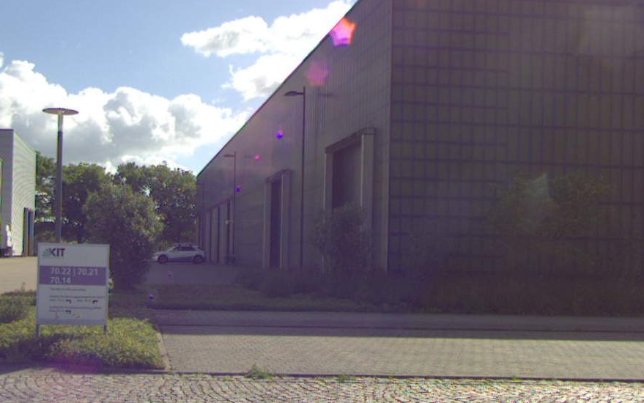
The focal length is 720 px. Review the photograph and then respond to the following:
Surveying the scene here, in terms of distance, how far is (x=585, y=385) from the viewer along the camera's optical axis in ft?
27.1

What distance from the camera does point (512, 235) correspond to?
70.6ft

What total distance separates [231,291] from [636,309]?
910cm

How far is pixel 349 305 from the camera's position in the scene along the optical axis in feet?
51.5

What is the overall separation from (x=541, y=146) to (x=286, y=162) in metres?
15.5

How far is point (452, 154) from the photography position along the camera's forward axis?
986 inches

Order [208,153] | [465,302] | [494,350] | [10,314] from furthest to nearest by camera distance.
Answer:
[208,153] → [465,302] → [494,350] → [10,314]

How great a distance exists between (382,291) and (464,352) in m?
6.93

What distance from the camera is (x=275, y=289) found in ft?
58.1

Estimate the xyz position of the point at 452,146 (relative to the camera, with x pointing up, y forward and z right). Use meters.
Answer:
(1.69, 25.05, 4.15)

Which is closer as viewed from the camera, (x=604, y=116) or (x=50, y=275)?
(x=50, y=275)

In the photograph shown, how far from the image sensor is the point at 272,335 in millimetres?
10671

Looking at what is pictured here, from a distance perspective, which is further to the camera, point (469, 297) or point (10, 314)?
point (469, 297)

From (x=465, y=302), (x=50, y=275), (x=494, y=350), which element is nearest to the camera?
(x=50, y=275)

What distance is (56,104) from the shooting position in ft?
49.8

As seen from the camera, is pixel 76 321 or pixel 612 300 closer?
pixel 76 321

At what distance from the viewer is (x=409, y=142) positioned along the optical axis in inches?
968

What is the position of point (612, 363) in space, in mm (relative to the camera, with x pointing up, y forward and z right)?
(-1965, 9729, 3550)

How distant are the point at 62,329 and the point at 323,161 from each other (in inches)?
886

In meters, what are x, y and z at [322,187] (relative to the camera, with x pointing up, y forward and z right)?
(0.55, 30.34, -0.10)

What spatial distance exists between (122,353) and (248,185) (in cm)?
4207

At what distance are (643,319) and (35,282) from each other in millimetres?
11889

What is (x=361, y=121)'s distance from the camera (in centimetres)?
2586
